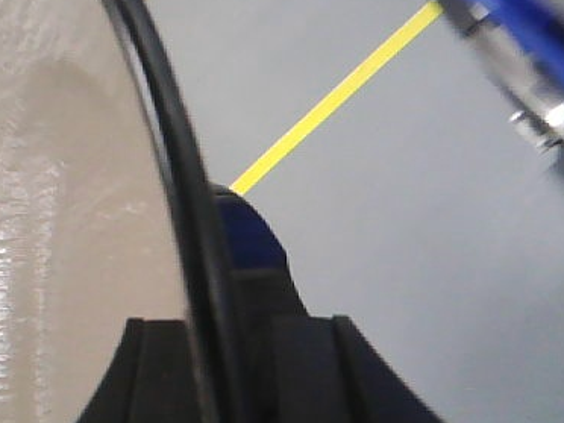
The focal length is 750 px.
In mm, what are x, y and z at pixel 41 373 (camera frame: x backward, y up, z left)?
(-229, -50, 74)

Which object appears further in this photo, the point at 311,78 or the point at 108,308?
the point at 311,78

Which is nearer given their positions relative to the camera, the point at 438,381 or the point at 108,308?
the point at 108,308

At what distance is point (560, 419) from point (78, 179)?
3.470 ft

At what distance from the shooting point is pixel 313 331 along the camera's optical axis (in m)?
0.10

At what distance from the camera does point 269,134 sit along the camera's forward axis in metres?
1.70

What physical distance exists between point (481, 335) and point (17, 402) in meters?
1.07

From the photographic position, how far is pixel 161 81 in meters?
0.10

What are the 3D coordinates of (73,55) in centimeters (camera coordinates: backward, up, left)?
(-17.9, 3.8, 5.1)

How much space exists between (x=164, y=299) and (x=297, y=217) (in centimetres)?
136.2

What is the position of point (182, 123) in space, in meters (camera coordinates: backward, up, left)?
(-0.105, 0.013, 0.014)

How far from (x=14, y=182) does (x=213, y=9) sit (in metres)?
1.97

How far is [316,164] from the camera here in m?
1.57

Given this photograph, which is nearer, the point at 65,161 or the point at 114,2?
the point at 114,2

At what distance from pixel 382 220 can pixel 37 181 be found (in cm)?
122.4

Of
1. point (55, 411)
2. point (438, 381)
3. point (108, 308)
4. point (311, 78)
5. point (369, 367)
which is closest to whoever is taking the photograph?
point (369, 367)

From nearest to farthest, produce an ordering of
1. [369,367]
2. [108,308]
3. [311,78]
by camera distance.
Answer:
[369,367], [108,308], [311,78]

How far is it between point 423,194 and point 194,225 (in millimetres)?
1316

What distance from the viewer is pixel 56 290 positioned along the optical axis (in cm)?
22.2

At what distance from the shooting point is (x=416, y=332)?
128.5cm

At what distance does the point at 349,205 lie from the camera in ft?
4.83

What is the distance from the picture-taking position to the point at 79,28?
0.17m

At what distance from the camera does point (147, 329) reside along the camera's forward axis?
0.352ft
